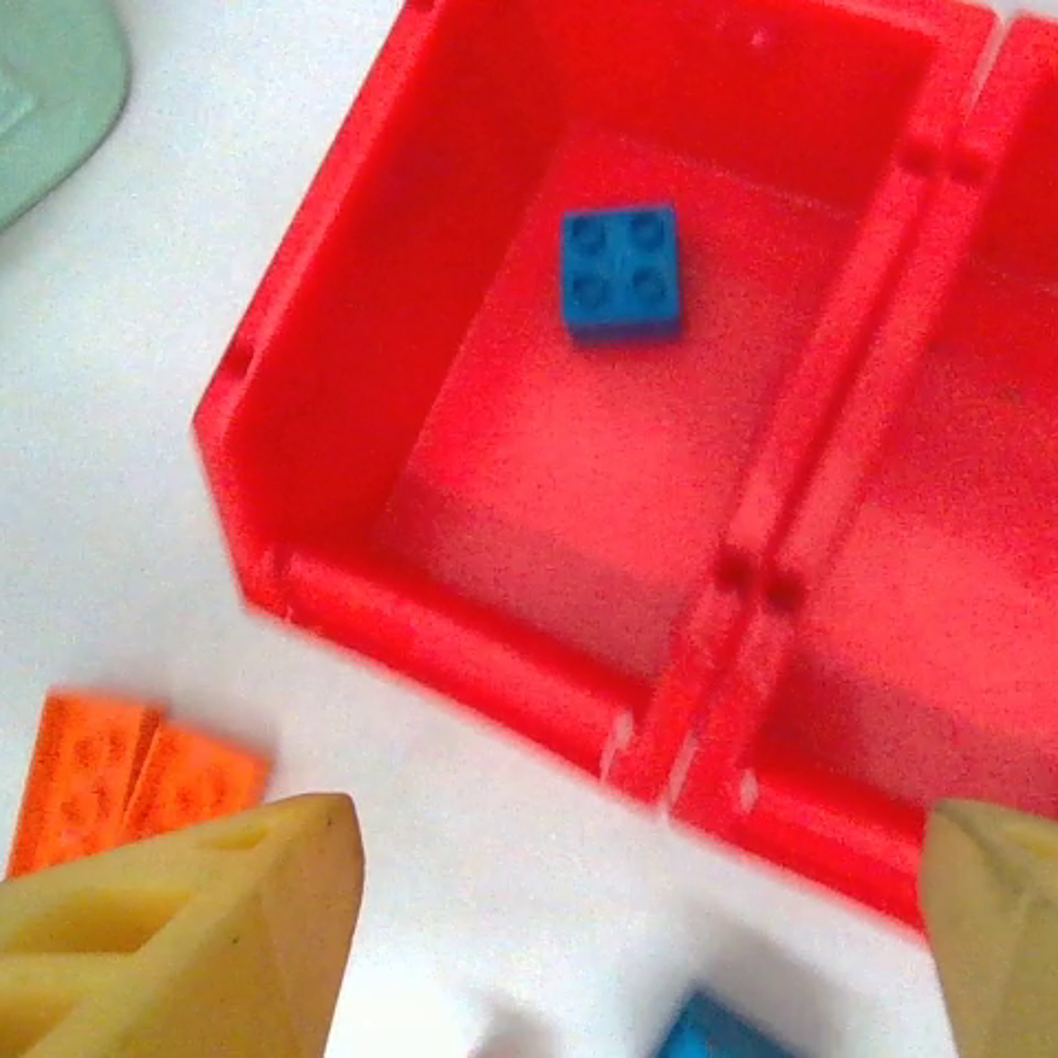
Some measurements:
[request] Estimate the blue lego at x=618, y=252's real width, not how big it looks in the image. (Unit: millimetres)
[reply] 31
